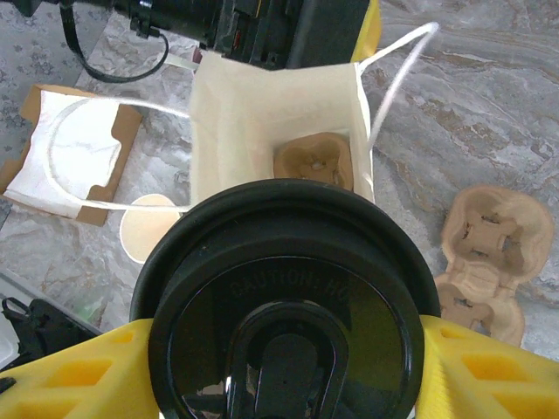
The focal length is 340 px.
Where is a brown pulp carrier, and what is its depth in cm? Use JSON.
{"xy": [313, 161], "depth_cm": 47.5}
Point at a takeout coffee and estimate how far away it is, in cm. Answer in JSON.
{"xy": [293, 297], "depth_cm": 8.1}
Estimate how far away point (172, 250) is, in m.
0.092
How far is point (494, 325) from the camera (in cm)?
38.2
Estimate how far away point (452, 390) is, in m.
0.068
